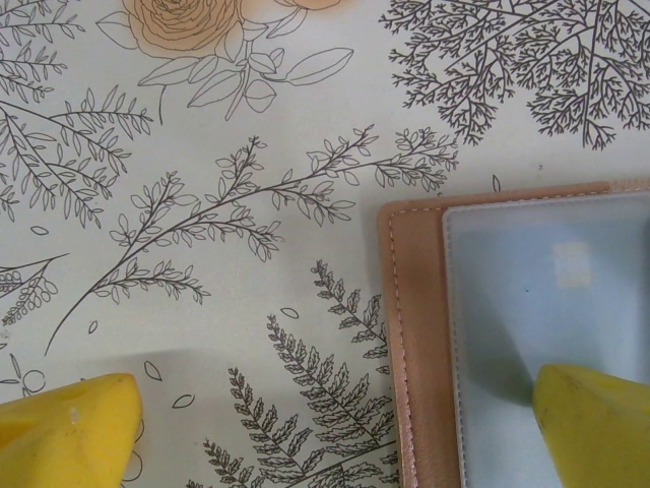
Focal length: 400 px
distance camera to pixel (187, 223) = 0.114 metres
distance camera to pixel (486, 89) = 0.108 metres
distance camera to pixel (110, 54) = 0.120 metres
